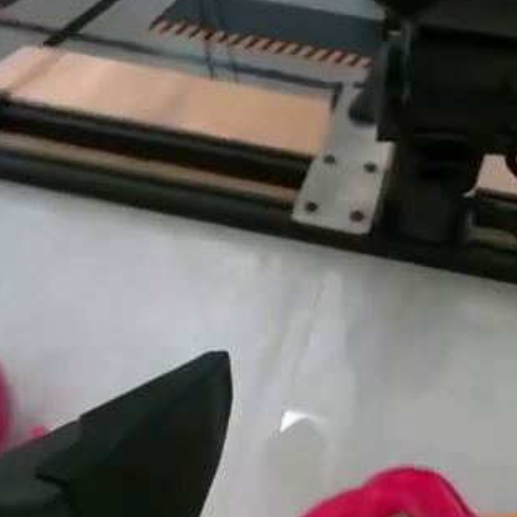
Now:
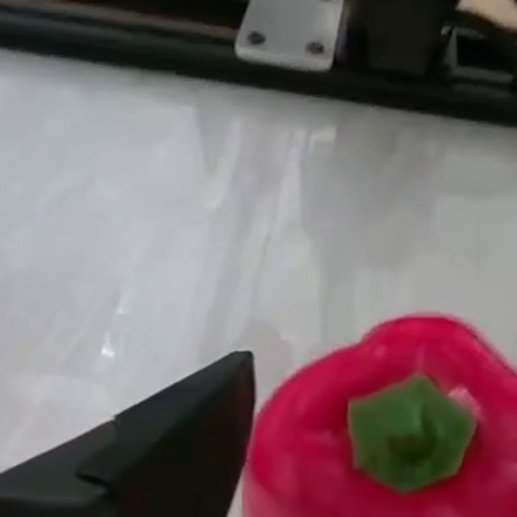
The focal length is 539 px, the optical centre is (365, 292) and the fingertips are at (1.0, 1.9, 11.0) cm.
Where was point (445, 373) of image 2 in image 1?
[423, 514]
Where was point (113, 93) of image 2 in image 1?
[195, 241]
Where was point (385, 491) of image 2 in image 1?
out of view
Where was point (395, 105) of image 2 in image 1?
[419, 262]
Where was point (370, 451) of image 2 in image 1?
out of view
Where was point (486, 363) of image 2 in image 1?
[453, 510]
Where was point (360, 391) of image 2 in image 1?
out of view
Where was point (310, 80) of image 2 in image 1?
[352, 240]
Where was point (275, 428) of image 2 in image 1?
out of view
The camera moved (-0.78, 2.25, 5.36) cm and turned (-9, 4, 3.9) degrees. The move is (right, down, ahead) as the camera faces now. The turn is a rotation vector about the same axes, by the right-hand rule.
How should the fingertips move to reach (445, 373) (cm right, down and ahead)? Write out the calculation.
Same point in image 1: (423, 514)
Lens distortion: small
Corrected for the turn = (423, 514) rotated by (9, -4, -3.9) degrees = (395, 416)
Shift in x = 395 - 445 = -50 px
Pixels from centre = 395 - 365 = 30 px
Depth = (focal length * move right - pixels from centre * move ahead) / shift = (539 * (-0.78) - 30 * 5.36) / (-50) = (-420.42 - 160.8) / (-50) = -581.22 / (-50) = 11.6 cm
Right of the camera = (x - centre x) * depth / focal length = (445 - 365) * 11.6 / 539 = 1.7 cm
Down from the camera = (y - centre y) * depth / focal length = (373 - 292) * 11.6 / 539 = 1.7 cm
From the fingertips = (right, down, depth) - fingertips = (1.7, 1.7, 11.6) - (1.0, 1.9, 11.0) = (0.7, -0.2, 0.6) cm
Between the fingers? maybe
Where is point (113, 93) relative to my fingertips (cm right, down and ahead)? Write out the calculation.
Same point in image 1: (195, 241)
Lens distortion: small
Corrected for the turn = (195, 241) rotated by (9, -4, -3.9) degrees = (141, 165)
Shift in y = 165 - 93 = 72 px
Pixels from centre = 165 - 292 = -127 px
Depth = (focal length * move down - pixels from centre * move ahead) / shift = (539 * 2.25 - (-127) * 5.36) / 72 = (1212.75 - (-680.72)) / 72 = 1893.47 / 72 = 26.3 cm
Right of the camera: about -12.4 cm
Down from the camera: about -9.8 cm
From the fingertips = (right, down, depth) - fingertips = (-12.4, -9.8, 26.3) - (1.0, 1.9, 11.0) = (-13.4, -11.7, 15.3) cm
Between the fingers? no
